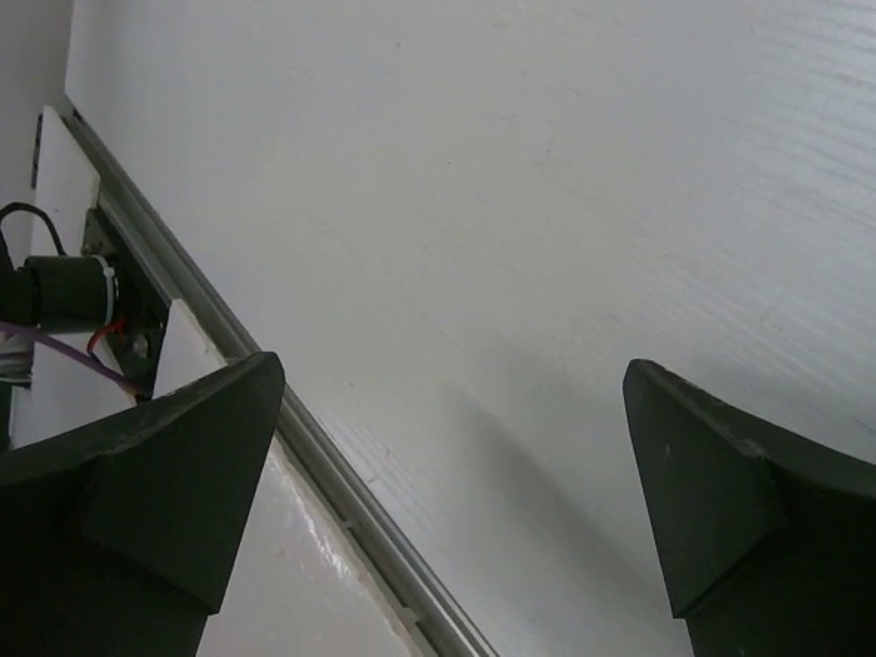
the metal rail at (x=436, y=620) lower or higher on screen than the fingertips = Lower
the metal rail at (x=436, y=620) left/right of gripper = Left
